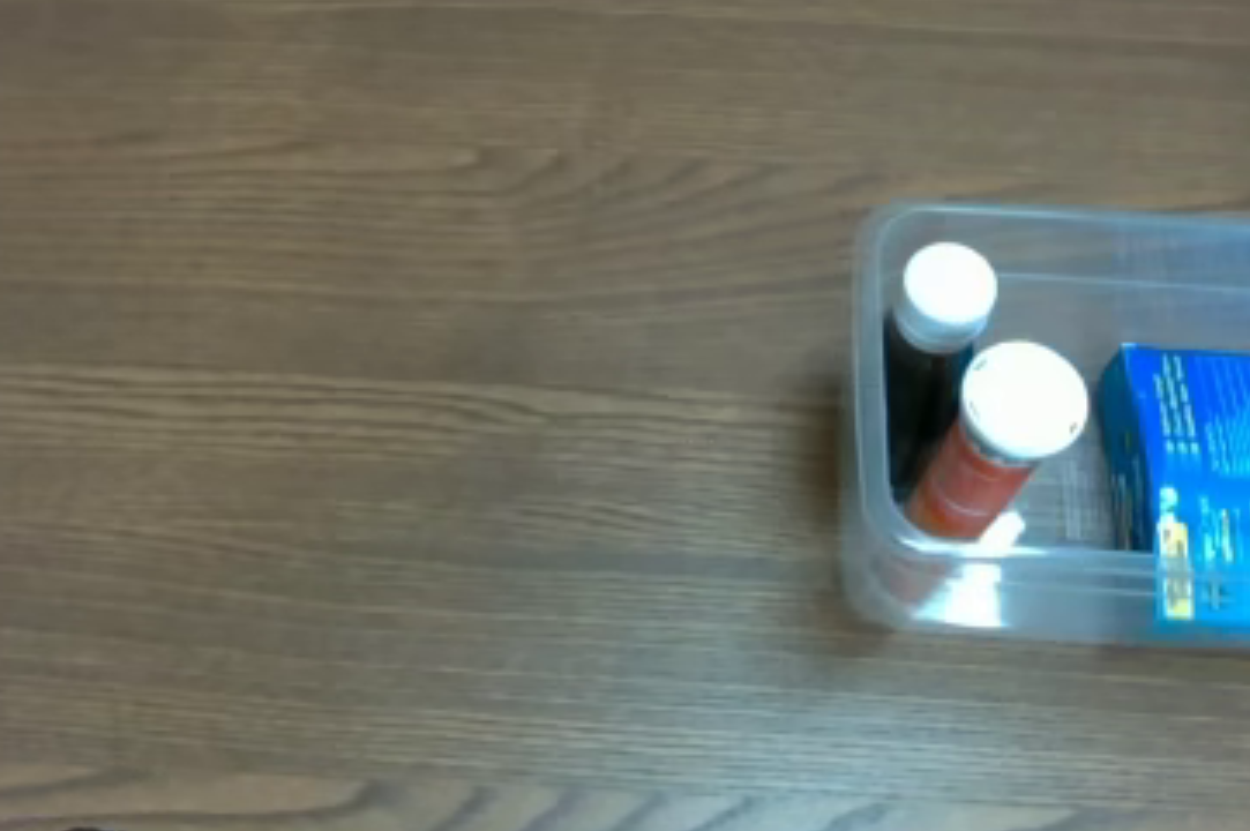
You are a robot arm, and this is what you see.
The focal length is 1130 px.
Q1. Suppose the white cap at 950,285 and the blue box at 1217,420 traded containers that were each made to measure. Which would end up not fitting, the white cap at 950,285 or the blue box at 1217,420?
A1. the blue box

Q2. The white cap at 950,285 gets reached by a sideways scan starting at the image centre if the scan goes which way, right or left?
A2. right

